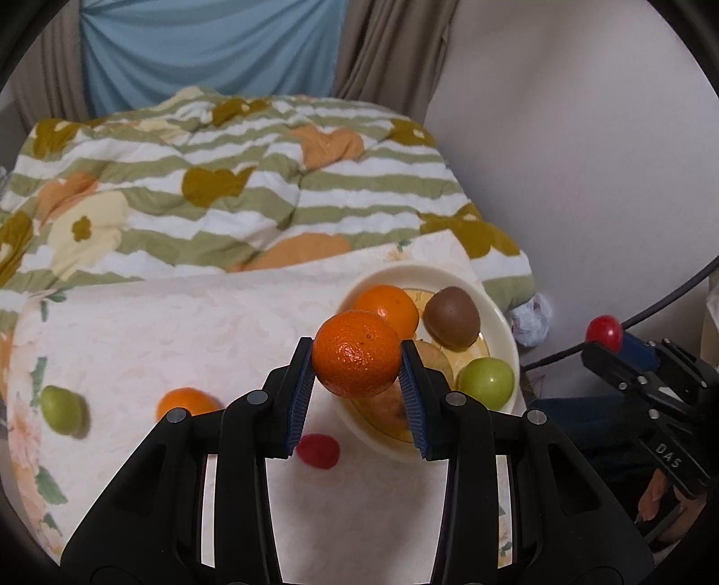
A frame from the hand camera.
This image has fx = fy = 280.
**From the camera's point of view, which is nearer: the red cherry tomato @ 318,452 or the green fruit @ 485,378?
(A) the green fruit (B) the red cherry tomato**
B

**Tell me the width of the orange @ 355,348 in the real world.
(A) 3.4 centimeters (B) 5.8 centimeters**
A

**From the camera, how far is the orange @ 355,348?
(A) 9.6 centimeters (B) 40.4 centimeters (C) 19.7 centimeters**
A

